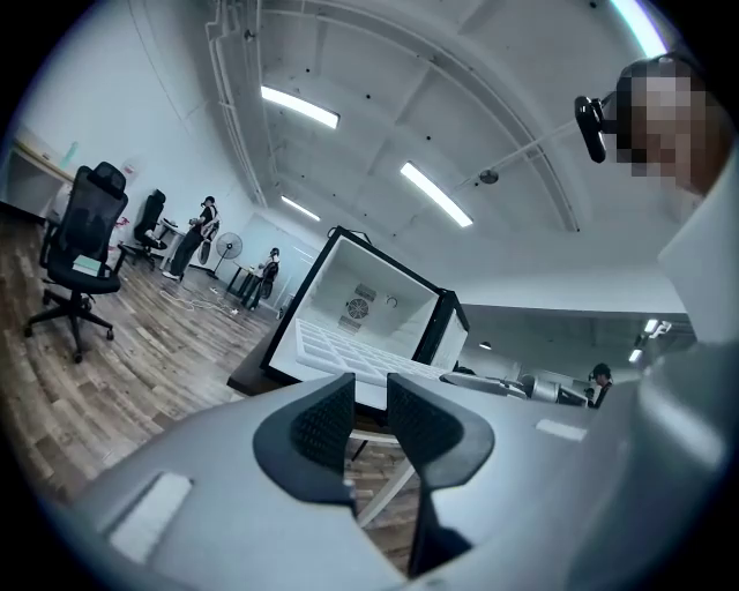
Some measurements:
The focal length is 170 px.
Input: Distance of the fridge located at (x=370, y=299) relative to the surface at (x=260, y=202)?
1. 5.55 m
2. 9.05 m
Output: 1
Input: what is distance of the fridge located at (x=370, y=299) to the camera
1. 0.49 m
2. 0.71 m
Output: 2
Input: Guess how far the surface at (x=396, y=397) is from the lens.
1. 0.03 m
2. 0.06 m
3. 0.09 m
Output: 3
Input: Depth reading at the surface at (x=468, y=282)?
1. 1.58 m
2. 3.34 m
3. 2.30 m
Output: 2
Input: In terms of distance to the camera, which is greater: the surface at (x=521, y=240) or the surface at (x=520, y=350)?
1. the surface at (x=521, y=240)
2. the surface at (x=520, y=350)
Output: 2
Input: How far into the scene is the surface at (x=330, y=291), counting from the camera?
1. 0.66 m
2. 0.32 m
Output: 1
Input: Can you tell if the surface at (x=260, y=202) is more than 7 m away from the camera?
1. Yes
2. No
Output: 2
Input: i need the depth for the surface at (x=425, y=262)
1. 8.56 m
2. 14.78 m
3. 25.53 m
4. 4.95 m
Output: 4
